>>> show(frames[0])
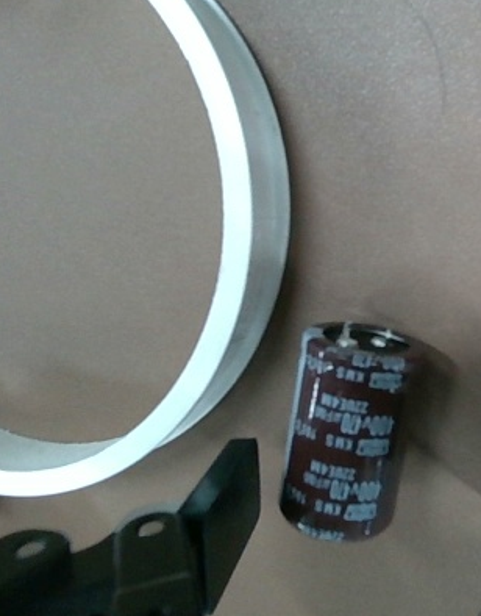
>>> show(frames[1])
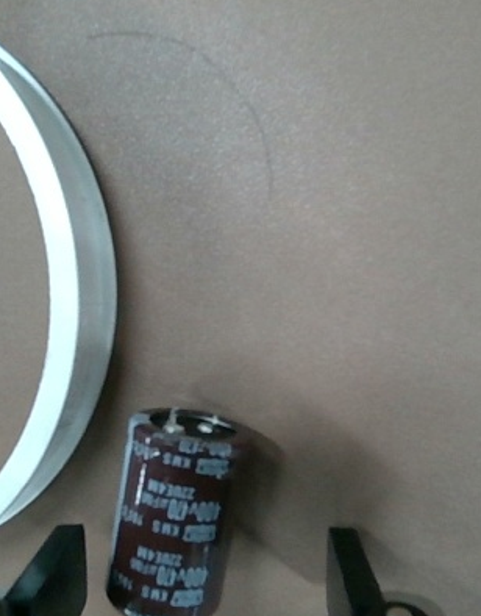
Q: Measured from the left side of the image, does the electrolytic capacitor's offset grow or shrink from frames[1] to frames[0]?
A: grow
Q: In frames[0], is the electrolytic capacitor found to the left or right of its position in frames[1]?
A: right
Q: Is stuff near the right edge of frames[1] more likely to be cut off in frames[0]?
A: yes
